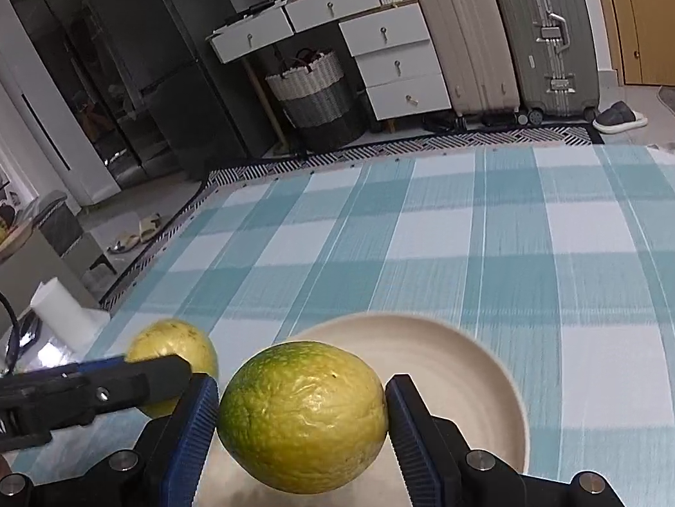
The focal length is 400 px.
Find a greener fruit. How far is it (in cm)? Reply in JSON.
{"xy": [305, 416], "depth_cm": 9.8}
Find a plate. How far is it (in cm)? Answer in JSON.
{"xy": [469, 377], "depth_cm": 21.8}
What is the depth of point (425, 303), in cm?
29.3
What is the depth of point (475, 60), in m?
1.244
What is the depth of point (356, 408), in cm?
10.1
